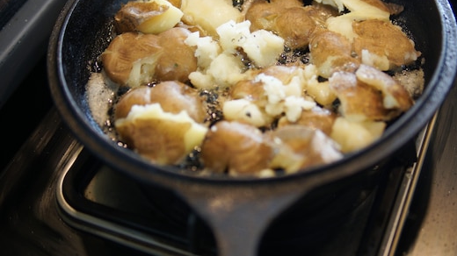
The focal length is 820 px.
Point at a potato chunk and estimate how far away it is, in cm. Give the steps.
Location: (149, 57)
Edge pixels: (102, 61), (193, 53)
Apparent size = √((193 - 102)² + (61 - 53)²) = 91 px
Real size ≈ 5.8 cm
Depth = focal length × real size / apparent size = 820 × 5.8 / 91 = 52.3 cm
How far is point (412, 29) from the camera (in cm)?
54.9
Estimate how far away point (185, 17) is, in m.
0.56
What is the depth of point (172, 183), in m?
0.43
